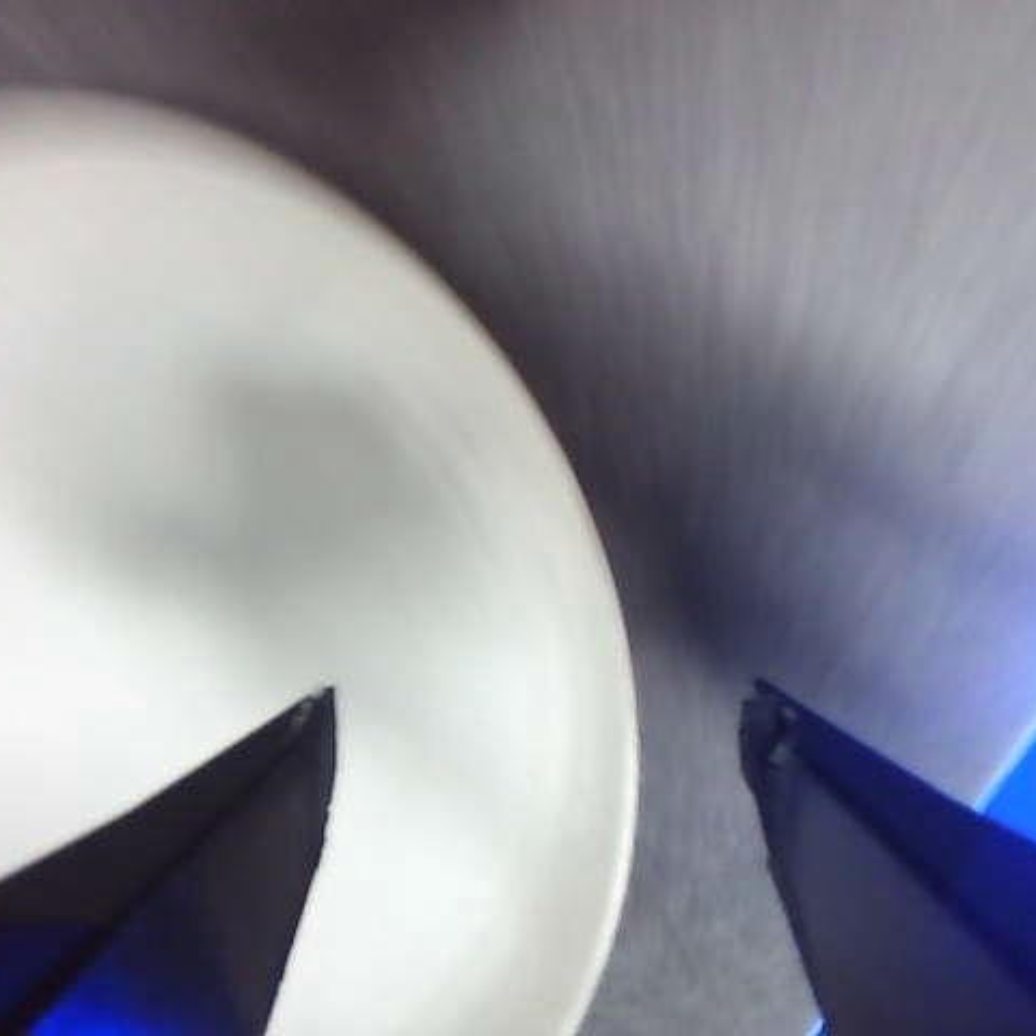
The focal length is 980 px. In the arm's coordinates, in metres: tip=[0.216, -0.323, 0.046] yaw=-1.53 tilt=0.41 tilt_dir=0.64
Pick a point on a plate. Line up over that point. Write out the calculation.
Plate: at (162, 495)
Spot straight below the gripper: (581, 682)
Offset right in the image ≈ -0.073 m
Offset up in the image ≈ 0.030 m
Image right, in the arm's axes = (cos(yaw), sin(yaw)) = (cos(-1.53), sin(-1.53)) = (0.041, -0.999)
Image up, in the arm's axes = (-sin(yaw), cos(yaw)) = (0.999, 0.041)
Move = offset right × image right + offset up × image up = -0.073 × (0.041, -0.999) + 0.030 × (0.999, 0.041) = (0.027, 0.074) m
Target = tip + move = (0.216, -0.323) + (0.027, 0.074) = (0.243, -0.249) m
Length of the move = √(0.027² + 0.074²) = 0.079 m
Lined up before the move (within 0.02 m)? 0.079 ≥ 0.02, so no
